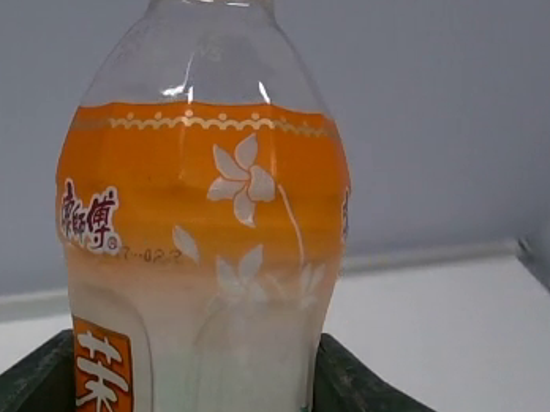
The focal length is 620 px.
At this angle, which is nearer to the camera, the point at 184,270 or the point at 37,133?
the point at 184,270

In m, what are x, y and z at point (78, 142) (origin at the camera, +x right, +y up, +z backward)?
(-0.039, 0.013, -0.122)

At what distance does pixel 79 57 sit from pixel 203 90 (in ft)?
1.550

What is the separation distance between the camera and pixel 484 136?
2.703 ft

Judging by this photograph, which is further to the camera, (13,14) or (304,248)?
(13,14)

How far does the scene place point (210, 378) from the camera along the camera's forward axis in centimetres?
11.5

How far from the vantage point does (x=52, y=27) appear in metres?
0.525

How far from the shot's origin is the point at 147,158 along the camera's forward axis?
4.41 inches

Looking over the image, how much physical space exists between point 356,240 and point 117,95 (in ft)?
2.466

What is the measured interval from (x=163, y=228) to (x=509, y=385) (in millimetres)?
727

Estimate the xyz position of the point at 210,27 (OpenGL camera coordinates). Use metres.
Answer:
(-0.013, 0.036, -0.131)

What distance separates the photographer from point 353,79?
0.686 metres

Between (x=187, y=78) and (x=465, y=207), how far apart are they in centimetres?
83.3

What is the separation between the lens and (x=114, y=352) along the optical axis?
0.381 ft

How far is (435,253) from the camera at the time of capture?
92.1cm

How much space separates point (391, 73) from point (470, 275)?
35.3 centimetres

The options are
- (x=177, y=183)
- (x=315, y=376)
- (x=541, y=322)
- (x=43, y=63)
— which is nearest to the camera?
(x=177, y=183)

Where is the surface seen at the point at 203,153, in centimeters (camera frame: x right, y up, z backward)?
(-1.3, 0.9, -11.2)

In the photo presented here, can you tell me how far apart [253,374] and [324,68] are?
1.879 ft

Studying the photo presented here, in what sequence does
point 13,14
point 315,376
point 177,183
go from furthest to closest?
1. point 13,14
2. point 315,376
3. point 177,183

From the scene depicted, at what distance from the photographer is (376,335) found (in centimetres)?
76.1

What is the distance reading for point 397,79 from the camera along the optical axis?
71.0cm

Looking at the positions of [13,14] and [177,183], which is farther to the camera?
[13,14]
